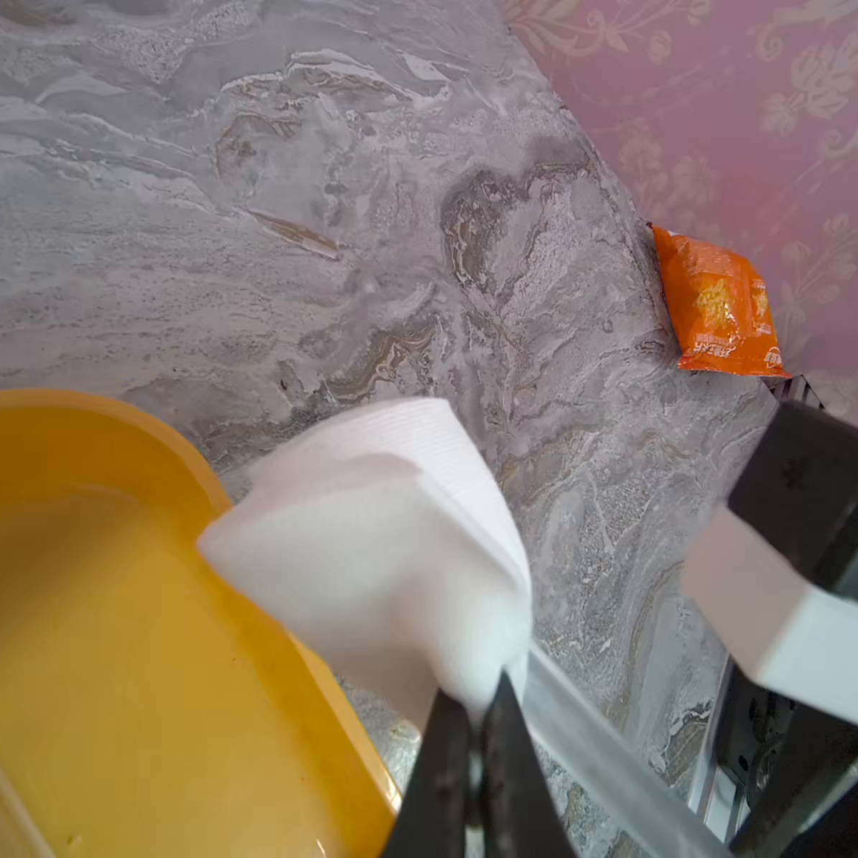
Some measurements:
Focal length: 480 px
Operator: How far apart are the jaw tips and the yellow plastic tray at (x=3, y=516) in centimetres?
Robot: 17.5 centimetres
